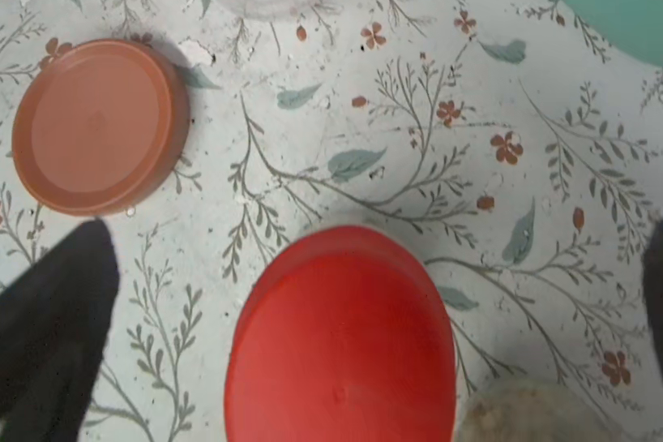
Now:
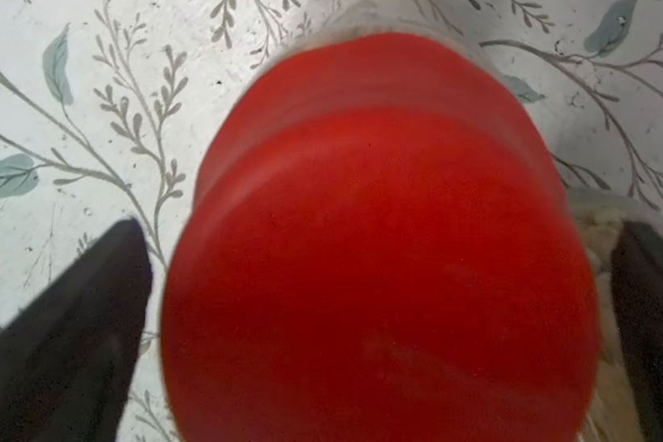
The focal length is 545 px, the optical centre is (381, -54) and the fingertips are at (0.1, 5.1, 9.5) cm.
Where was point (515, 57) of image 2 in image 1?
[452, 271]
